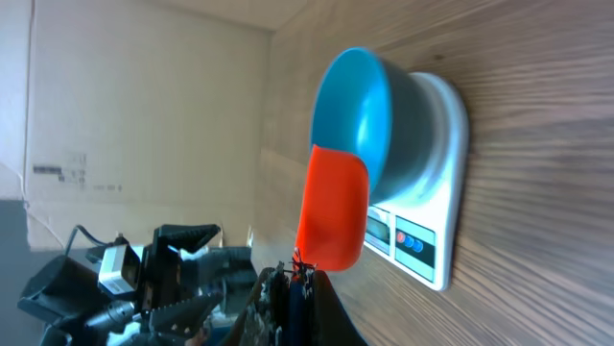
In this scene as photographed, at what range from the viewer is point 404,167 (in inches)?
10.74

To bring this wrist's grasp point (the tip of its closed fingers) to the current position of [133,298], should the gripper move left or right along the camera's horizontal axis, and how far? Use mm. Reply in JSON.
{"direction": "left", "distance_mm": 203}

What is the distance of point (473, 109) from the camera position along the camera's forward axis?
0.29 m

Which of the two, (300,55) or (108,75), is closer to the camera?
(300,55)

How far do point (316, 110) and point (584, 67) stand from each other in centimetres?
25.2

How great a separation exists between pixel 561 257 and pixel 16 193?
119.7 cm

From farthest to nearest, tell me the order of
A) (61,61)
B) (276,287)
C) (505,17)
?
1. (61,61)
2. (505,17)
3. (276,287)

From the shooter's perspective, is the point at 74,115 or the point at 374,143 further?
the point at 74,115

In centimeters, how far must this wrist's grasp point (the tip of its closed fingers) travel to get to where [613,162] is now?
22.5

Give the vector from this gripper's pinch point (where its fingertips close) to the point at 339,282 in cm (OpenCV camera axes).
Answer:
(5.8, 14.9, 42.4)

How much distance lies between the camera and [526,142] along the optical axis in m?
0.25

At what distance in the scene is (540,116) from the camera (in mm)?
238

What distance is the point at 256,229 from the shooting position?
107.7 centimetres

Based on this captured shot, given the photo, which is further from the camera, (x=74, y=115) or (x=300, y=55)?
(x=74, y=115)

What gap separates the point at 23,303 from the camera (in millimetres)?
357

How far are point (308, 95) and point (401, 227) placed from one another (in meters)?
0.43

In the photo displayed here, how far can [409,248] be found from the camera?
13.43 inches

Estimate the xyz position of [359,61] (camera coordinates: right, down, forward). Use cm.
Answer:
(5.7, -11.6, 32.6)

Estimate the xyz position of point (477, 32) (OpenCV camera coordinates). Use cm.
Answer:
(16.6, -13.3, 29.6)

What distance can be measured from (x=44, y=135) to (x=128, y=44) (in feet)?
1.13

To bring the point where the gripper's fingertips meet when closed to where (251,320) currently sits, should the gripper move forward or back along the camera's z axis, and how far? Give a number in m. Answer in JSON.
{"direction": "back", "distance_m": 0.033}

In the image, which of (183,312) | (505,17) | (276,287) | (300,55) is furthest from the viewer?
(300,55)

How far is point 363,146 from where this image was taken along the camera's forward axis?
393 millimetres

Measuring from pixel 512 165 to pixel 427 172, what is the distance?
0.07m

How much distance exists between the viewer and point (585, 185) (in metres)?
0.21

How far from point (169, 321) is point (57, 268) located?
0.503 feet

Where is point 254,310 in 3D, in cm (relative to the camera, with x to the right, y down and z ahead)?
(-1.0, 2.9, 6.5)
